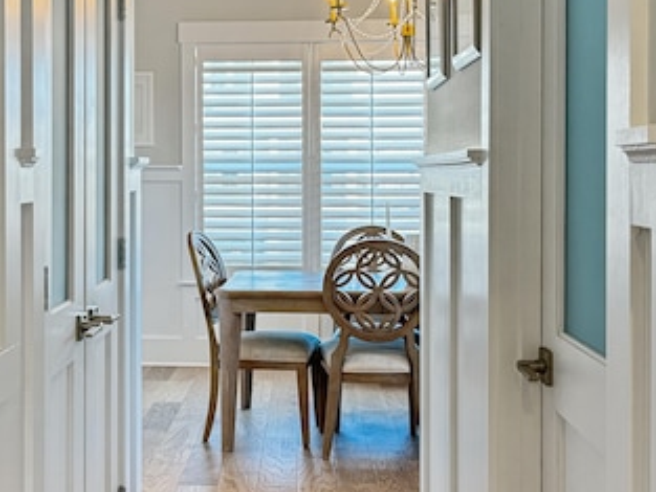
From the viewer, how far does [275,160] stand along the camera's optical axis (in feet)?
22.5

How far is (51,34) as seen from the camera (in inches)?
86.8

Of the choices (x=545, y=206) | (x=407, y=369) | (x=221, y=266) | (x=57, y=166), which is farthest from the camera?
(x=221, y=266)

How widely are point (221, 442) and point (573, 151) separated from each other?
3.48 metres

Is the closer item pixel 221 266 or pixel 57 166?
pixel 57 166

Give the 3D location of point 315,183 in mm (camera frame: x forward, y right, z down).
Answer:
(6856, -86, -401)

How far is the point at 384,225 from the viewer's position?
22.4 feet

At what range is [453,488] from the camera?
100 inches

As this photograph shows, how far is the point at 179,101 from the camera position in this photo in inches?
271

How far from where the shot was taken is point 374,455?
494 centimetres

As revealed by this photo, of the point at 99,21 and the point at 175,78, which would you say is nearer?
the point at 99,21

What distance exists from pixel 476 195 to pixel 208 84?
4907mm

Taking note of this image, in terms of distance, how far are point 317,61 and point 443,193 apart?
431 centimetres

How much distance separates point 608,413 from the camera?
135 cm

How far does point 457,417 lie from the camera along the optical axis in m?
2.50

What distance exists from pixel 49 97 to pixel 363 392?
453 cm

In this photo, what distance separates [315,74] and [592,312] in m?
5.32

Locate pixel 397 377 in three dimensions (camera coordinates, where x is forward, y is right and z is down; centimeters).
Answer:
(482, 31, 60)

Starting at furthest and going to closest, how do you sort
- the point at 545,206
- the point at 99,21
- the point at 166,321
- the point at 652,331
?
the point at 166,321 → the point at 99,21 → the point at 545,206 → the point at 652,331

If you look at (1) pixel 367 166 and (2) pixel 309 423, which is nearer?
(2) pixel 309 423

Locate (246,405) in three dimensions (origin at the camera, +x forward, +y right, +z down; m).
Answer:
(5.77, -0.45, 0.88)

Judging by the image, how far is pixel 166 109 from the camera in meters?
6.89

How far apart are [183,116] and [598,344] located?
5.48 metres
